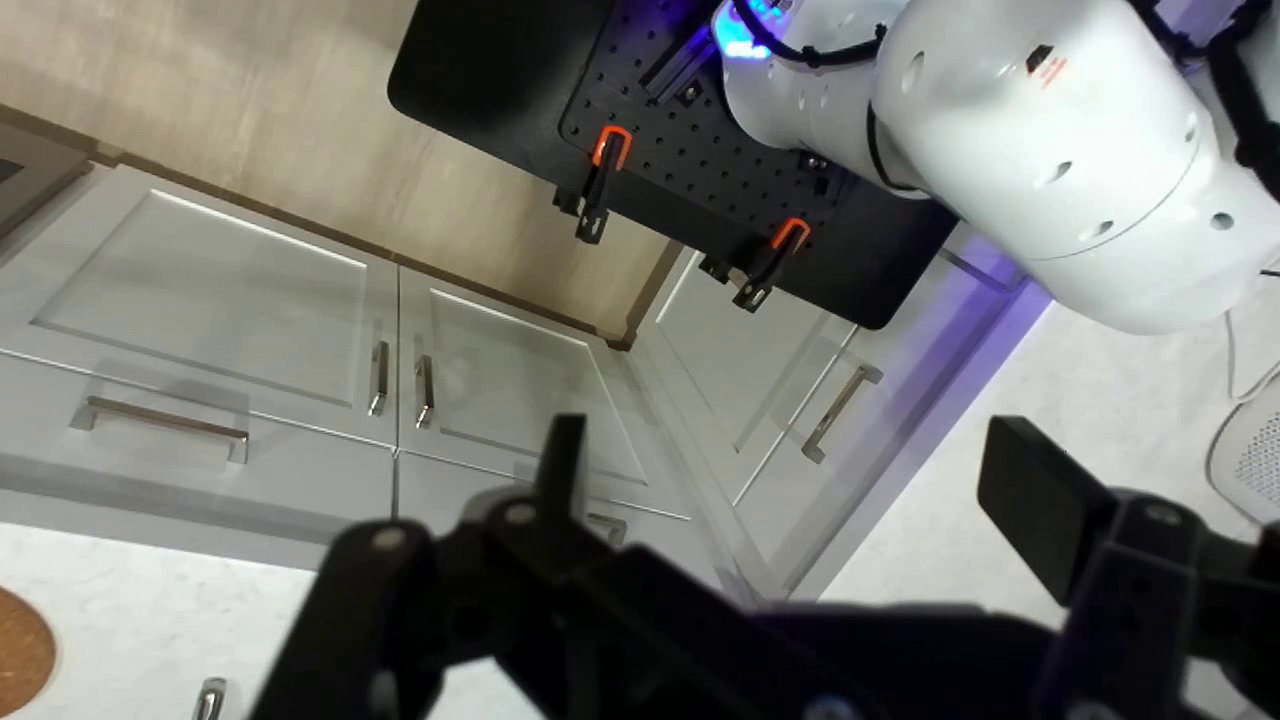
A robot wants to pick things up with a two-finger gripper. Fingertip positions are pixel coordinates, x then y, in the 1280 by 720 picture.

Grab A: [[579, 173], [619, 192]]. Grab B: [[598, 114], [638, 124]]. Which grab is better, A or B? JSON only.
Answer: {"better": "A", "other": "slips"}

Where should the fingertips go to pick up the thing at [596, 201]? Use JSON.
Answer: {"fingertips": [[579, 176], [618, 189]]}

